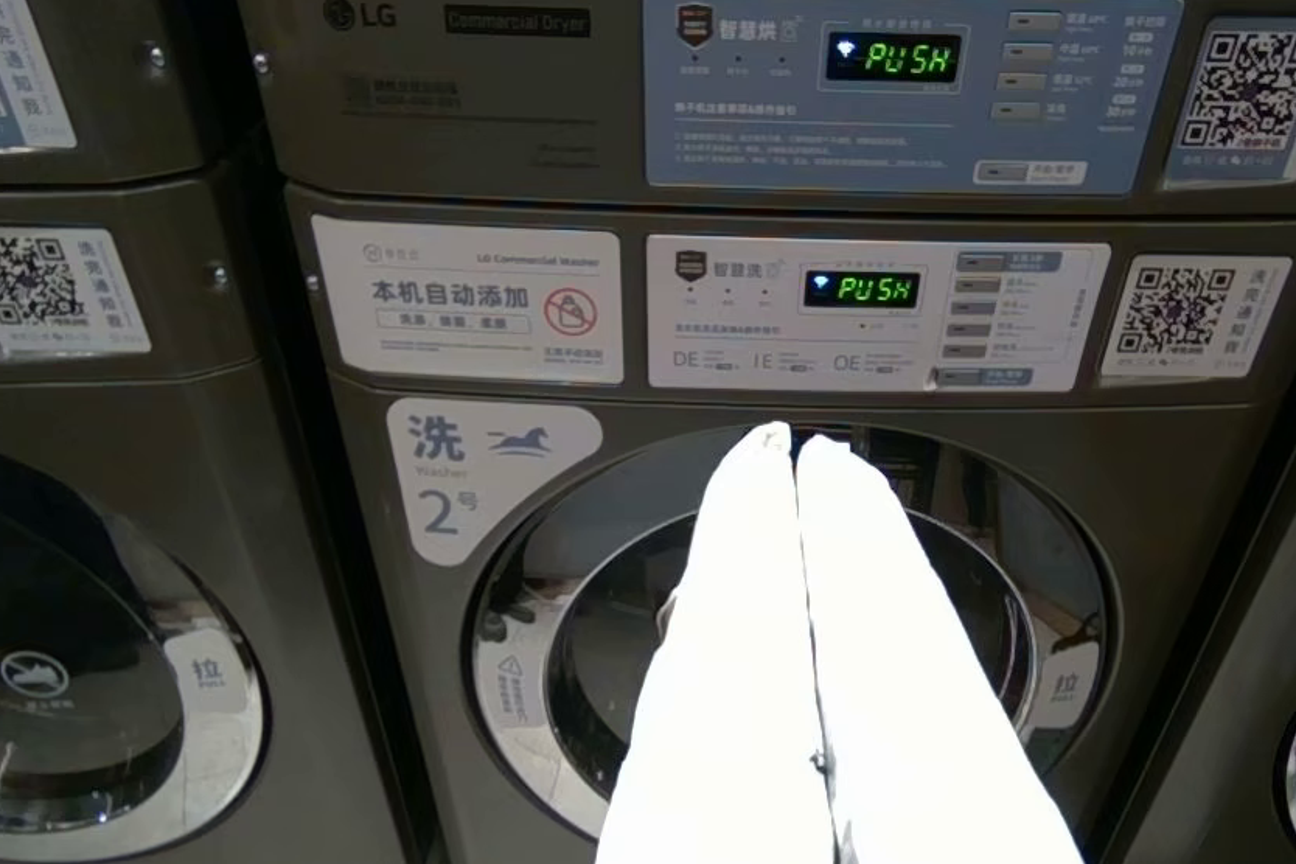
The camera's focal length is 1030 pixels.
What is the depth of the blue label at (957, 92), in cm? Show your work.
Actual size ≈ 27.7 cm
Edges: (645, 86), (1156, 96)
Apparent size = √((1156 - 645)² + (96 - 86)²) = 511 px
Depth = focal length × actual size / apparent size = 1030 × 27.7 / 511 = 55.8 cm
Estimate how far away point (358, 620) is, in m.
0.905
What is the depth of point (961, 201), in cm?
59.1
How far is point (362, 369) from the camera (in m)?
0.678
